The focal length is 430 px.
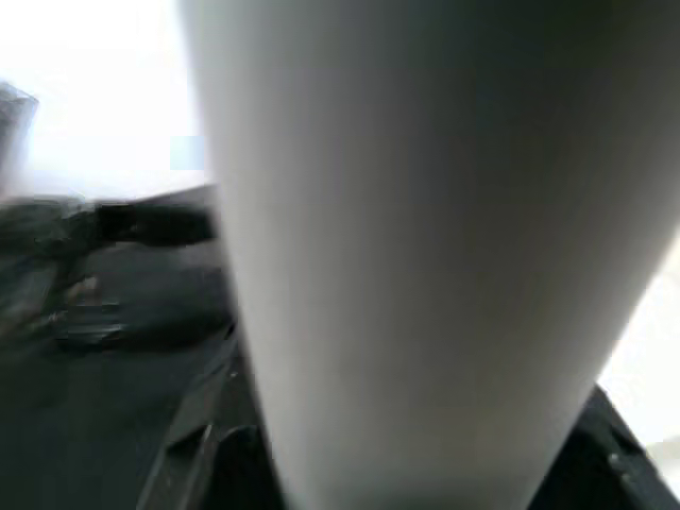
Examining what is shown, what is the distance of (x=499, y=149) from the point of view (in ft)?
0.132

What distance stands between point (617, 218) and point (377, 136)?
0.027m

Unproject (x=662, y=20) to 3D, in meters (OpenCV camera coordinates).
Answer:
(0.028, -0.020, 0.037)

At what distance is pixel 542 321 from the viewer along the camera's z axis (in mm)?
50

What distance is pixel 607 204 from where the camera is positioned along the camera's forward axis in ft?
0.142

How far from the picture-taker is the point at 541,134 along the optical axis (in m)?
0.040

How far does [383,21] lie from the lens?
38 mm

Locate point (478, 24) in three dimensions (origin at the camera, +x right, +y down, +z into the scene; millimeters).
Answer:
(12, -20, 37)

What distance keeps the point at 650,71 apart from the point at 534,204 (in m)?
0.015

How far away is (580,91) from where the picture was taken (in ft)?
0.127

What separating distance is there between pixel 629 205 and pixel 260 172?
39 millimetres

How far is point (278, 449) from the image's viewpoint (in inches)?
2.44

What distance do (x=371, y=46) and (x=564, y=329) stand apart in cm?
3.9

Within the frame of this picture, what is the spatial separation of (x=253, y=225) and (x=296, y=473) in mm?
36

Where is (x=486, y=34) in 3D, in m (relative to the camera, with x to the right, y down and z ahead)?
(0.013, -0.019, 0.038)

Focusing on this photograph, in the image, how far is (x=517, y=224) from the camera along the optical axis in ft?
0.141

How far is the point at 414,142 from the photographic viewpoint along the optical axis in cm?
4.1
